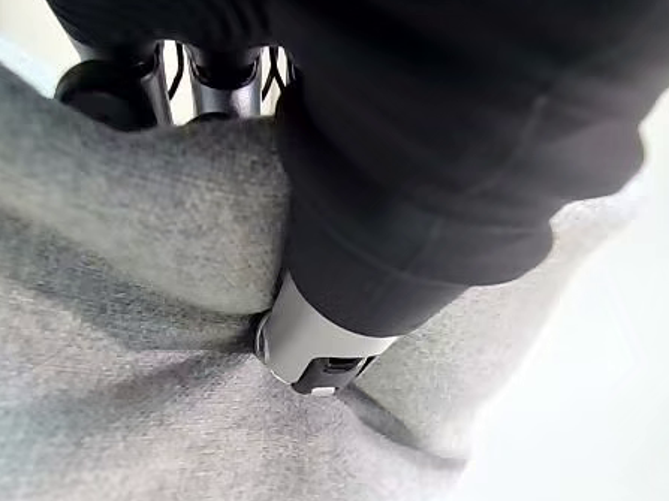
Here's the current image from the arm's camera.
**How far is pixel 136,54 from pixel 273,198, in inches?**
roughly 1.8 inches

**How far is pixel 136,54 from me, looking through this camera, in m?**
roughly 0.103 metres

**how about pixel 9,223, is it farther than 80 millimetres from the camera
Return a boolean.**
true

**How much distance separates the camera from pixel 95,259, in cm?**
roughly 10.3 centimetres

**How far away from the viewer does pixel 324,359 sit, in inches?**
roughly 3.9 inches

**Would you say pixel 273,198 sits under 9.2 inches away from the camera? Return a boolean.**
true

